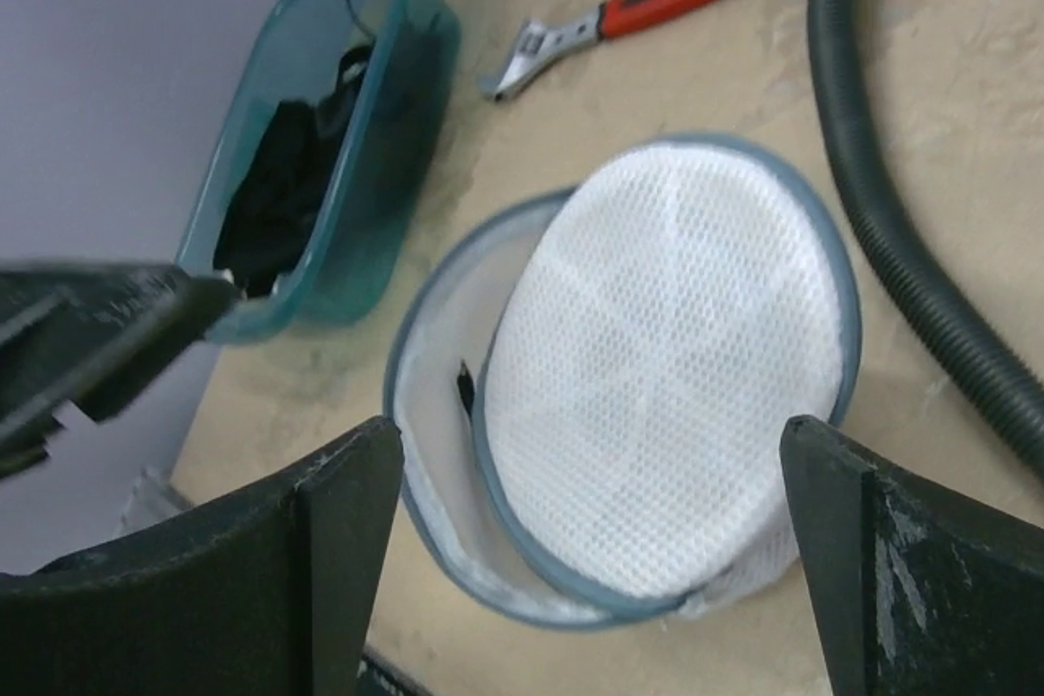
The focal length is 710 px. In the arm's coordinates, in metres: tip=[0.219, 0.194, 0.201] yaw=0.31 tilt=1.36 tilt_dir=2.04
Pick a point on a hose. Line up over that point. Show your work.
Hose: pixel (1013, 402)
Going straight down, the gripper lands at: (751, 493)
Offset right in the picture ≈ 0.063 m
Offset up in the picture ≈ 0.043 m
Picture right, in the arm's axes = (cos(yaw), sin(yaw)) = (cos(0.31), sin(0.31)) = (0.952, 0.305)
Picture up, in the arm's axes = (-sin(yaw), cos(yaw)) = (-0.305, 0.952)
Move = offset right × picture right + offset up × picture up = 0.063 × (0.952, 0.305) + 0.043 × (-0.305, 0.952) = (0.047, 0.060) m
Target = tip + move = (0.219, 0.194) + (0.047, 0.060) = (0.266, 0.254) m
Length of the move = √(0.047² + 0.060²) = 0.076 m
Lined up already (within 0.02 m)? 0.076 ≥ 0.02, so no
